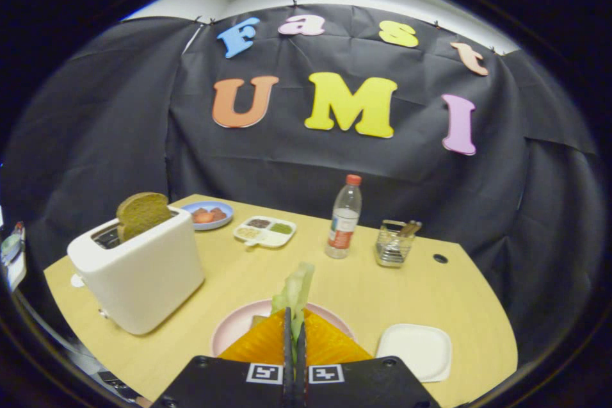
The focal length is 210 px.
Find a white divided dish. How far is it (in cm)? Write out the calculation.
Position in the image: (265, 231)
Opposite edges: (234, 230), (294, 233)
Apparent size = √((294 − 234)² + (233 − 230)²) = 60 px
Physical size ≈ 16.7 cm
Distance from the camera = focal length × physical size / apparent size = 210 × 16.7 / 60 = 58.5 cm
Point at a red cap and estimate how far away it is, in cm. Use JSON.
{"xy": [353, 180], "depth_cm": 44.1}
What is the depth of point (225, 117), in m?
0.782
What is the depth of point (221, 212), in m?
0.631
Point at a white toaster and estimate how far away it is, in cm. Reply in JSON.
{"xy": [139, 273], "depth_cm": 19.6}
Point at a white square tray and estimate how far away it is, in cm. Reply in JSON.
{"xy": [416, 350], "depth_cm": 23.3}
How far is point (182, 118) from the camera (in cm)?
75.9
